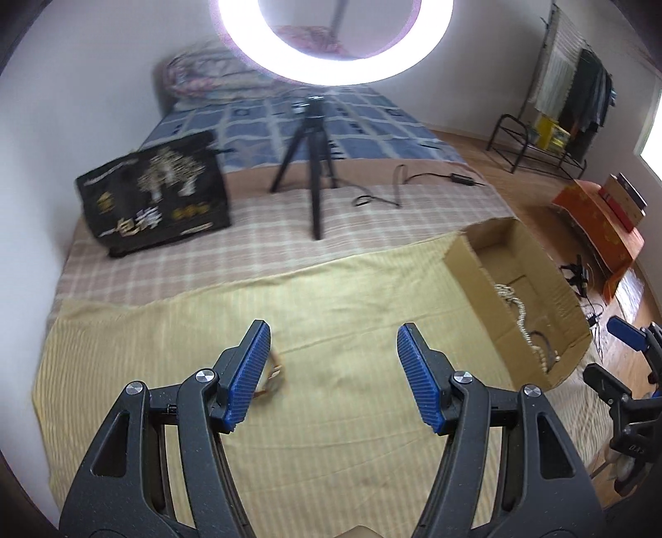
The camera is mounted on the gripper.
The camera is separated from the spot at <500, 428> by 208mm.
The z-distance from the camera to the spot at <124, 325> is 237mm.
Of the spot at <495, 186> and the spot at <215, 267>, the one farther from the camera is the spot at <495, 186>.
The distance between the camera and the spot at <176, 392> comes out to 66mm.
